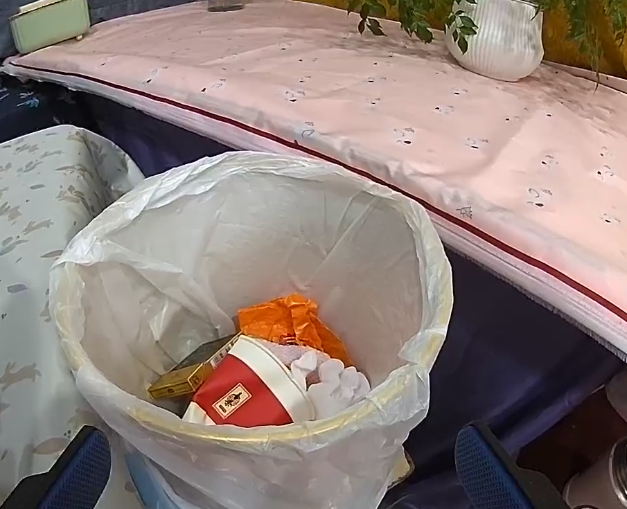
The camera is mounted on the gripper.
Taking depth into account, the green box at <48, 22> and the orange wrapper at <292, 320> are 896 mm apart.
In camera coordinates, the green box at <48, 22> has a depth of 738 mm.
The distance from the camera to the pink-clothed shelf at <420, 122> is 393 mm.
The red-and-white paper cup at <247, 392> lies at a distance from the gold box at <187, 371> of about 68 mm.
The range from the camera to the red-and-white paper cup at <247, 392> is 303 mm.
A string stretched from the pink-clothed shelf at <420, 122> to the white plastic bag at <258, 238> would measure 190 mm.
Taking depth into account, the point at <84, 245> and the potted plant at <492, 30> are 587 mm apart.
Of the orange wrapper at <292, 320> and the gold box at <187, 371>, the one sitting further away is the orange wrapper.
